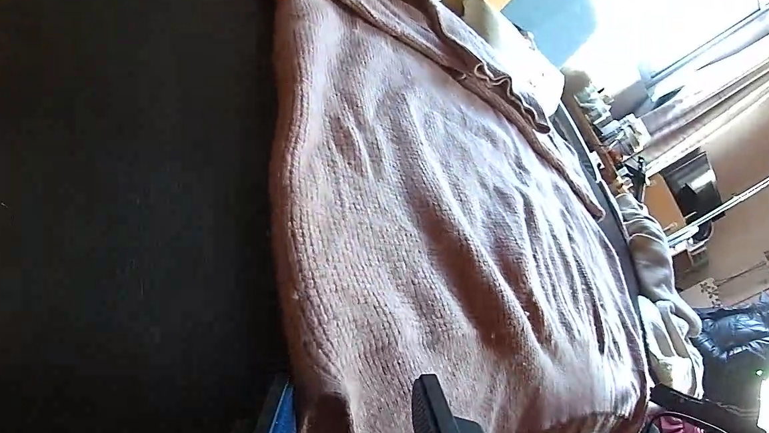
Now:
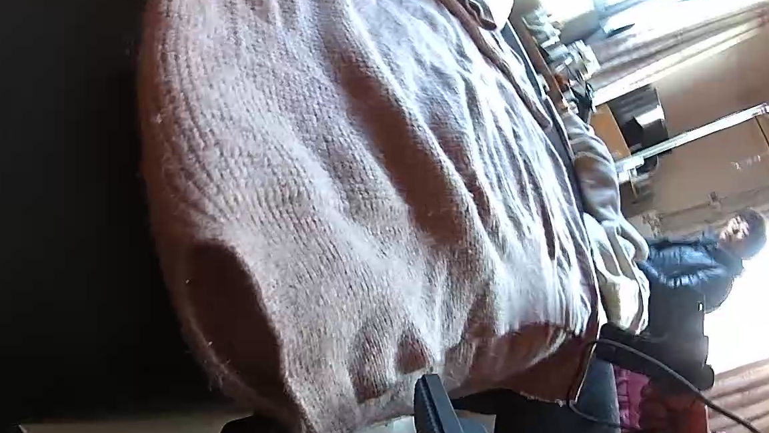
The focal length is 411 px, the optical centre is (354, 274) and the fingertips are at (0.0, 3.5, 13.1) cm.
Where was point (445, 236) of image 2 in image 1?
[505, 352]
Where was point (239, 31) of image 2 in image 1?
[342, 191]
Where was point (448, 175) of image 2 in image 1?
[507, 302]
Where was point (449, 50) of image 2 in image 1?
[509, 165]
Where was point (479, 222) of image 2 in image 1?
[533, 337]
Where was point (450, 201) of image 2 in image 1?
[509, 324]
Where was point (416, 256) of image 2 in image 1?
[481, 372]
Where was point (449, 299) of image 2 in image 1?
[507, 404]
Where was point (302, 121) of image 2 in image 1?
[395, 268]
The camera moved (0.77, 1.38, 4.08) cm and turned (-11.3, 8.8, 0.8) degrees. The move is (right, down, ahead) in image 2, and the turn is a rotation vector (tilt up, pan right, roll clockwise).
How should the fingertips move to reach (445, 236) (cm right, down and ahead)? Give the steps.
Same point in image 1: (505, 352)
Lens distortion: too large to triangulate
Estimated depth ≈ 16.4 cm
Right of the camera = (x - centre x) × depth / focal length = (445 - 354) × 16.4 / 411 = 3.6 cm
Down from the camera = (y - centre y) × depth / focal length = (236 - 274) × 16.4 / 411 = -1.5 cm
Offset = (right, down, depth) - fingertips = (3.6, -1.5, 16.4) - (0.0, 3.5, 13.1) = (3.6, -5.0, 3.3) cm
Between the fingers? no
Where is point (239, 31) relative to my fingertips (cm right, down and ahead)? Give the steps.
Same point in image 1: (342, 191)
Lens distortion: too large to triangulate
Estimated depth ≈ 11.4 cm
Right of the camera ≈ -3.8 cm
Down from the camera ≈ -8.0 cm
Offset = (right, down, depth) - fingertips = (-3.8, -8.0, 11.4) - (0.0, 3.5, 13.1) = (-3.8, -11.5, -1.7) cm
Between the fingers? no
